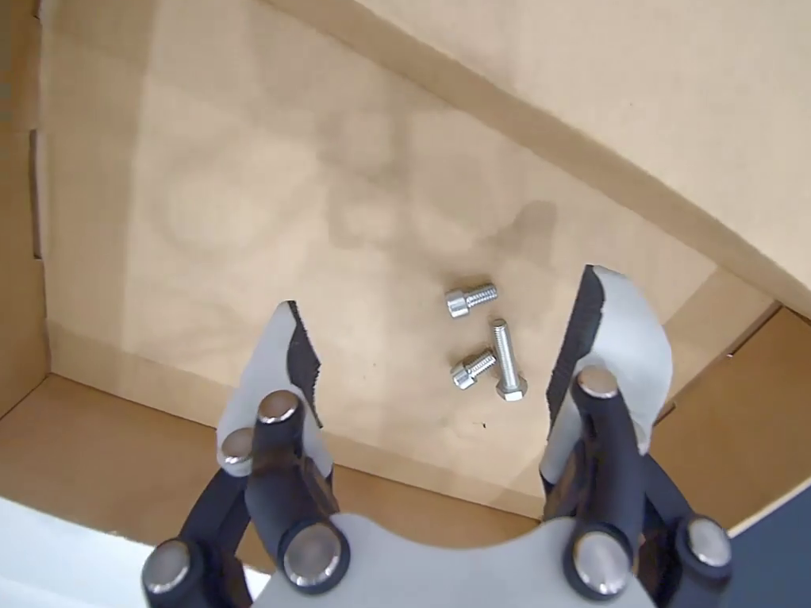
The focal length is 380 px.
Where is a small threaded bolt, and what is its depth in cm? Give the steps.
Location: (458, 302)
Endpoints: (446, 306), (496, 293)
Apparent size = sqrt((496 - 446)^2 + (306 - 293)^2) = 52 px
True size ≈ 2.2 cm
Depth = focal length * true size / apparent size = 380 * 2.2 / 52 = 16.1 cm
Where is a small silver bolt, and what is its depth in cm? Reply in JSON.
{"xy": [510, 386], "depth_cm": 18.4}
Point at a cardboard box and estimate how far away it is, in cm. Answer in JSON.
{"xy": [217, 162], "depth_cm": 13.8}
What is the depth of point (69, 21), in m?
0.11
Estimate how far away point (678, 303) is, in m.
0.17
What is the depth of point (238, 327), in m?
0.18
